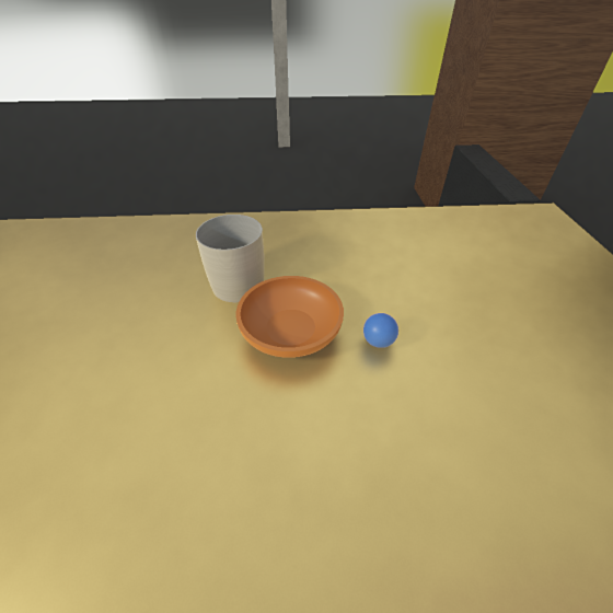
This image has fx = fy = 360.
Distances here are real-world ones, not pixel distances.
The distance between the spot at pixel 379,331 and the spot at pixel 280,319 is 4 inches.
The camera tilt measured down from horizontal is 44°.
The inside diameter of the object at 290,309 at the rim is 3 inches.
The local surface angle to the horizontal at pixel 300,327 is 0°.
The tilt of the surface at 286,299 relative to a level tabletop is 29°.
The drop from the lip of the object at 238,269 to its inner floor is 2 inches.
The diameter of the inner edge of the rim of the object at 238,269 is 2 inches.
